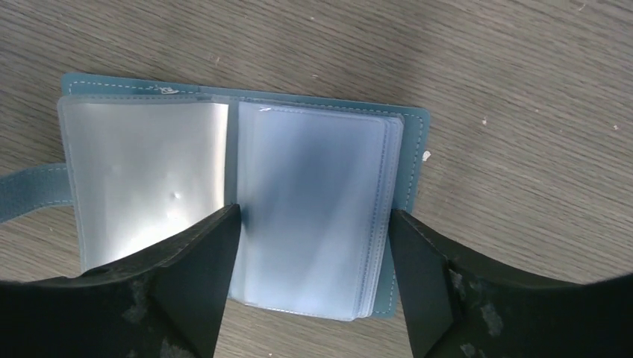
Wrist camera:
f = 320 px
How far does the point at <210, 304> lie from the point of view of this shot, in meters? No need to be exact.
Approx. 0.11 m.
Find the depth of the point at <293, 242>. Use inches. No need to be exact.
Approx. 6 in.
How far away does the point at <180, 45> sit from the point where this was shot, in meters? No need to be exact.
Approx. 0.14 m.
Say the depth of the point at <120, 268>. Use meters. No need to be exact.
Approx. 0.08 m.
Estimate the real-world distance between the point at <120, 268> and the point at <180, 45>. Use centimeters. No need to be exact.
Approx. 10 cm.
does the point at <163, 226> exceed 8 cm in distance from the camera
Yes.
